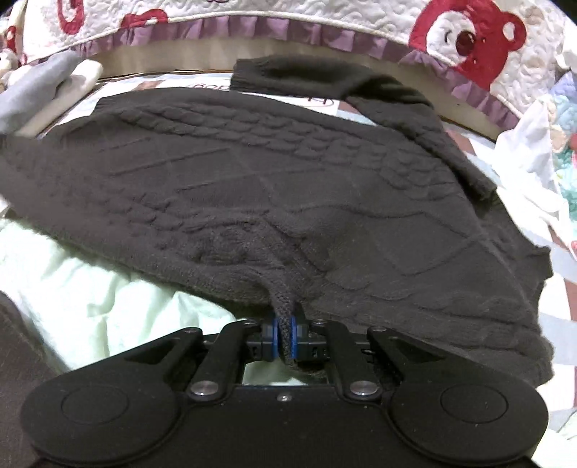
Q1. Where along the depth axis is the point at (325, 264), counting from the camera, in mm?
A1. approximately 184 mm

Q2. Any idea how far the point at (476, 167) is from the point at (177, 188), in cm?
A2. approximately 32.8 cm

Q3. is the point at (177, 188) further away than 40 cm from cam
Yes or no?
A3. no

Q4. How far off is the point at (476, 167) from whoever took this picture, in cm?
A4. approximately 25.0 cm

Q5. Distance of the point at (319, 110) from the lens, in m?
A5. approximately 0.367 m

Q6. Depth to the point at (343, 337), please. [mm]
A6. approximately 87 mm

